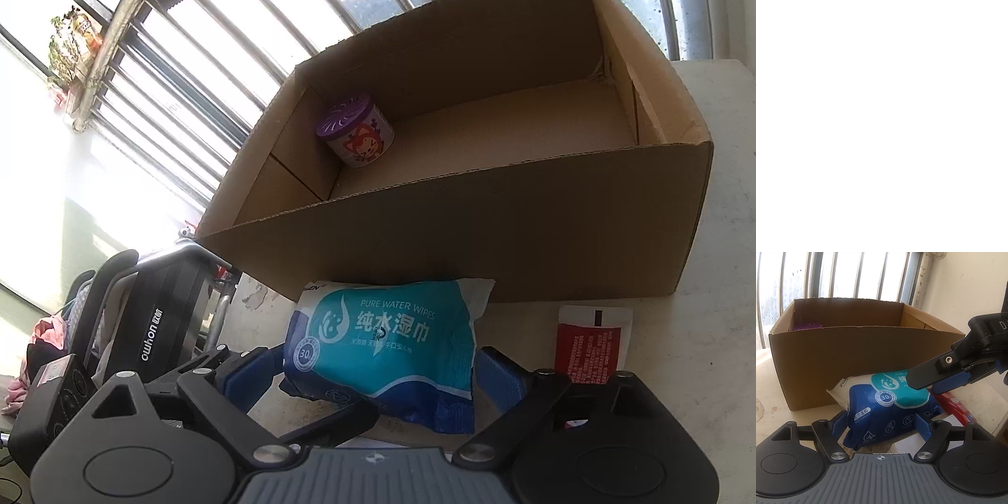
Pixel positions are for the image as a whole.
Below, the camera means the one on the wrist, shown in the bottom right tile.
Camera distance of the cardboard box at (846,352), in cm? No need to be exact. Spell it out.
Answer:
sixteen centimetres
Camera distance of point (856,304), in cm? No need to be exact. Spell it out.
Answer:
thirty-three centimetres
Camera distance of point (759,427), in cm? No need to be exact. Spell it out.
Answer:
thirteen centimetres
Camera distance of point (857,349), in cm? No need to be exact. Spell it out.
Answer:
sixteen centimetres
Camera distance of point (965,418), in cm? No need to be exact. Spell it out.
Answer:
nineteen centimetres
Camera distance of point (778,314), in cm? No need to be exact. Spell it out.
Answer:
forty-nine centimetres
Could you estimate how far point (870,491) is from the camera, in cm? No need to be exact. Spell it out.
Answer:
four centimetres
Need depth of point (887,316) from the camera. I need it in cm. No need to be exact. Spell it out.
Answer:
thirty-nine centimetres
